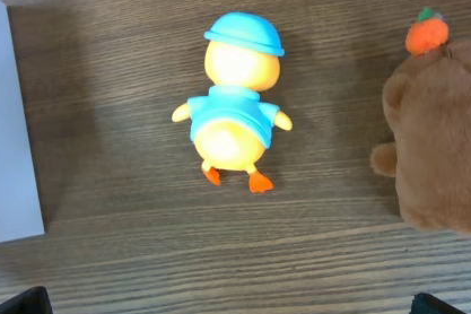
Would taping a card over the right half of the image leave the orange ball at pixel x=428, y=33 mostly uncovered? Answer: No.
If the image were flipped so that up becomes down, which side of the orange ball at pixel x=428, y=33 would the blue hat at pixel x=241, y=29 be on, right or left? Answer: Left.
